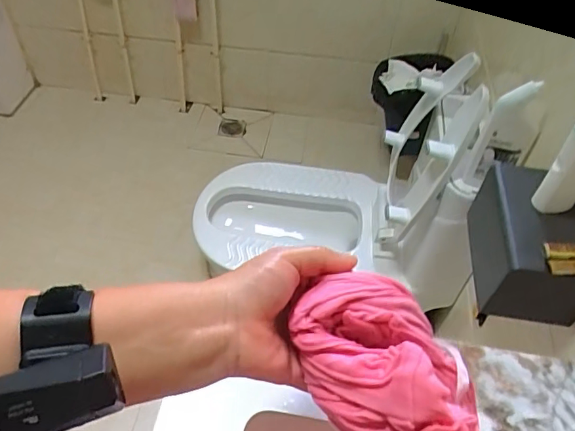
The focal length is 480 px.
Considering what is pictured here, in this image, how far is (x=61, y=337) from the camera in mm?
250

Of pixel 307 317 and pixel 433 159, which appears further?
pixel 433 159

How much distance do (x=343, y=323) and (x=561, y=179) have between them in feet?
1.536

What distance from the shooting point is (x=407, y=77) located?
1343 millimetres

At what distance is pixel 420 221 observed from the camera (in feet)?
3.523

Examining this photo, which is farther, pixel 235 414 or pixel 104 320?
pixel 235 414

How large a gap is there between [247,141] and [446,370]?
1.663 metres

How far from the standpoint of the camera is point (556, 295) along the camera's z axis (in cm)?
65.3

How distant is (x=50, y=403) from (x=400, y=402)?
173 mm

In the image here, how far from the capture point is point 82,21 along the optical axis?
2.357 metres

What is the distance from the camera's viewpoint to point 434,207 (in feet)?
3.371

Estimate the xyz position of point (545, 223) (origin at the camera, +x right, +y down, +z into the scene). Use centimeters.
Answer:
(34.8, 1.1, 67.4)

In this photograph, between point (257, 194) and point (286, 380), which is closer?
point (286, 380)

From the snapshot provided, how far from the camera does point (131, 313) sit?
0.268 m

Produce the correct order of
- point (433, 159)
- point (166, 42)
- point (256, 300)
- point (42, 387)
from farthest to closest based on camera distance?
point (166, 42)
point (433, 159)
point (256, 300)
point (42, 387)

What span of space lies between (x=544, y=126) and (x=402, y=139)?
0.370 m

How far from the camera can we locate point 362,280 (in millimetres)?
318

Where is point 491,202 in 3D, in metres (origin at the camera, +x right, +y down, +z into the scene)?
(0.303, -0.020, 0.740)

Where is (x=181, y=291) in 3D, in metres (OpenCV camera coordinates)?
(-0.063, 0.045, 0.285)

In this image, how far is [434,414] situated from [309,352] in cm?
8.0

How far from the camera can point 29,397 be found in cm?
20.8

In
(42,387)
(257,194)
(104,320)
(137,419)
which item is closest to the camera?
(42,387)

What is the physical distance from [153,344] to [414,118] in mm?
961
